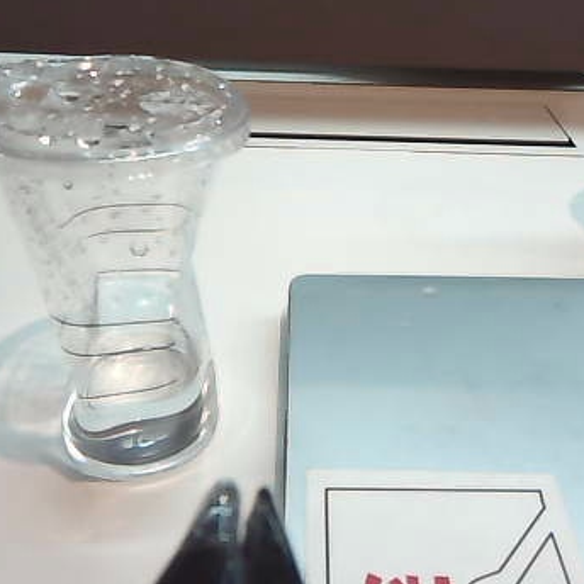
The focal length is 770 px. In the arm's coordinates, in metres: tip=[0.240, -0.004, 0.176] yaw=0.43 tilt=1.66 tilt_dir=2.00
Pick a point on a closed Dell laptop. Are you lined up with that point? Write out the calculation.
Closed Dell laptop: at (578, 391)
Going straight down, the gripper lands: below the image
Gap right in the image ≈ 0.120 m
Gap up in the image ≈ 0.200 m
Image right, in the arm's axes = (cos(yaw), sin(yaw)) = (cos(0.43), sin(0.43)) = (0.909, 0.417)
Image up, in the arm's axes = (-sin(yaw), cos(yaw)) = (-0.417, 0.909)
Move = gap right × image right + gap up × image up = 0.120 × (0.909, 0.417) + 0.200 × (-0.417, 0.909) = (0.026, 0.232) m
Target = tip + move = (0.240, -0.004) + (0.026, 0.232) = (0.266, 0.228) m
Distance to move = √(0.026² + 0.232²) = 0.233 m
Lined up (within 0.02 m)? 0.233 ≥ 0.02, so no
